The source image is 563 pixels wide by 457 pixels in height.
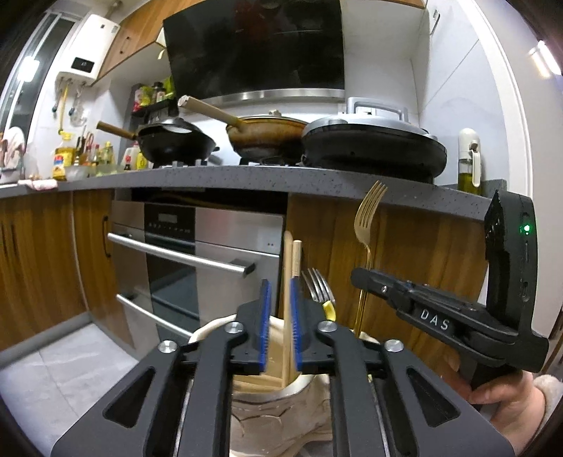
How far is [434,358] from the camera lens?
1.123 ft

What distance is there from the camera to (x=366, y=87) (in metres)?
0.774

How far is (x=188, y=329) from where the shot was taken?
0.520 metres

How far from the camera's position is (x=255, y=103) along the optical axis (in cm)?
93.6

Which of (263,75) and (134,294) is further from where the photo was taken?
(263,75)

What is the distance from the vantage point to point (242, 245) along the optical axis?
1.400 feet

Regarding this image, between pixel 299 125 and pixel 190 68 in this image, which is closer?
pixel 299 125

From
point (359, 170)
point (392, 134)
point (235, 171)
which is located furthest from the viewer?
point (235, 171)

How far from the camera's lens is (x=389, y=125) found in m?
0.282

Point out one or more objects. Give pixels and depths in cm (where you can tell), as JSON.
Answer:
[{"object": "holder", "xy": [282, 394], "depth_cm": 9.1}, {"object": "chopsticks", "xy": [287, 269]}]

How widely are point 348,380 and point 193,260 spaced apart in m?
0.413

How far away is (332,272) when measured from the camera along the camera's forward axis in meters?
0.386

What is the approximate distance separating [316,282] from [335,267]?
0.539ft

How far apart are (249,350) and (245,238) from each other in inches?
14.11

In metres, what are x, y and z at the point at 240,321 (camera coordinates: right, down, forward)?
(-0.018, 0.039, 0.087)

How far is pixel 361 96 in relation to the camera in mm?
793

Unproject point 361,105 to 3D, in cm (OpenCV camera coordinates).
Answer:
(16.4, -26.1, 37.1)

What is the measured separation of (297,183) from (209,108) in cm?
30.9
